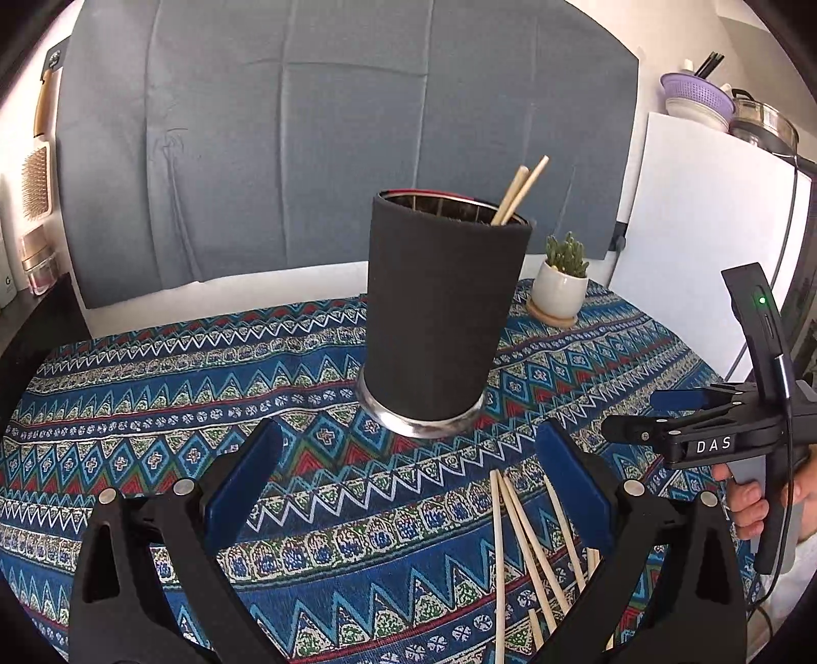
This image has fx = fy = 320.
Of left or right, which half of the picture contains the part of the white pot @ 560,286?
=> right
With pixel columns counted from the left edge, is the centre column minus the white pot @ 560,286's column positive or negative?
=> negative
